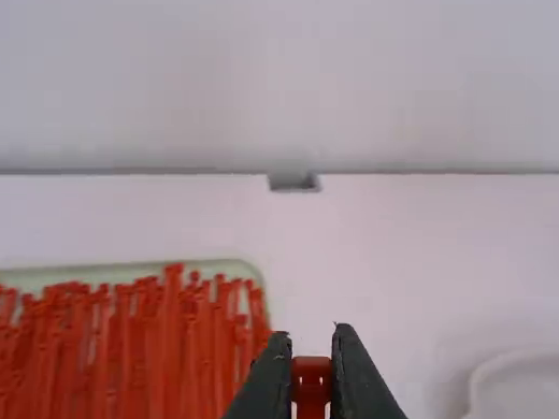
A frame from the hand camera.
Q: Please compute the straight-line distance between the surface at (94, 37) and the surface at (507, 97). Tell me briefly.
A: About 48.5 centimetres apart.
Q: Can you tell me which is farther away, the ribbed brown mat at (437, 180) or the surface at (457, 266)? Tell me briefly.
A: The camera can't see the ribbed brown mat from here.
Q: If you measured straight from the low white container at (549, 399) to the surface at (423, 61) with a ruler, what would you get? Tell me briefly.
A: Around 37.7 centimetres.
